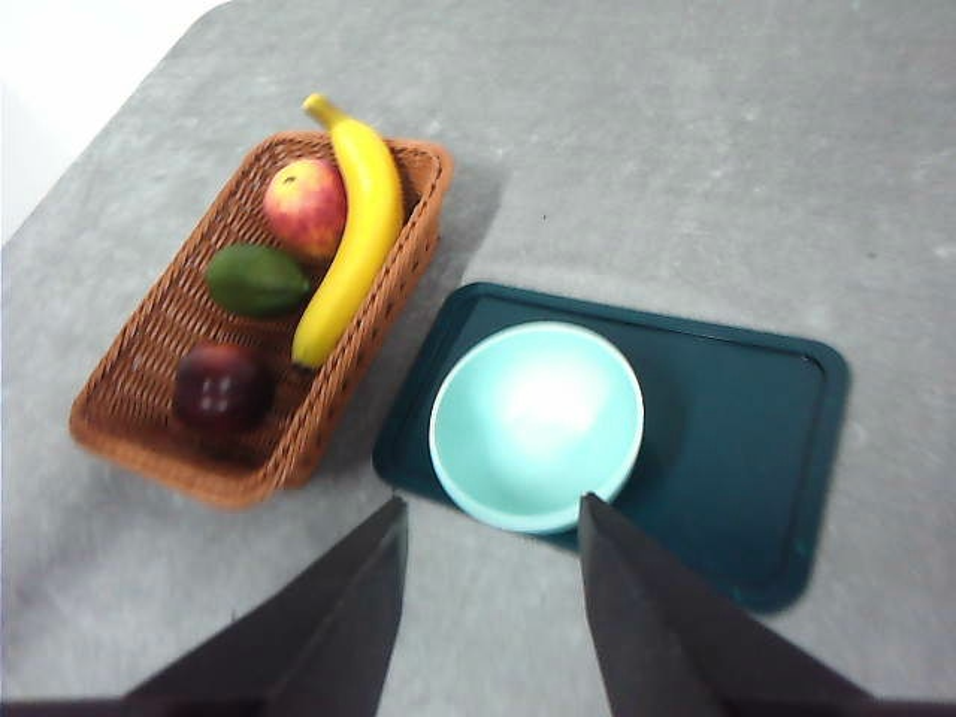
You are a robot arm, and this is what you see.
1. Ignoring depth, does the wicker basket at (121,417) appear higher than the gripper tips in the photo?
Yes.
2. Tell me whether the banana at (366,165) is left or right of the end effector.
Left.
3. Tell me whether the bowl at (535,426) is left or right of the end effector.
Right.
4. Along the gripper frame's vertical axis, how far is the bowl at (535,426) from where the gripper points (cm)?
12 cm down.
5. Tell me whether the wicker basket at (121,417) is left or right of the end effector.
Left.
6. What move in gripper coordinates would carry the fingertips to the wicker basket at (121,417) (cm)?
26 cm left, 14 cm down and 33 cm forward.
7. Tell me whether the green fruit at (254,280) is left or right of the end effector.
Left.
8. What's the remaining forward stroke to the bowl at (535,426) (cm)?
27 cm.
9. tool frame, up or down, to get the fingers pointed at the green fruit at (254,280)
Down.
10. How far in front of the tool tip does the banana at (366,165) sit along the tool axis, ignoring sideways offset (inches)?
16 in.
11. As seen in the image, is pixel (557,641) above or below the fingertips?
Below.
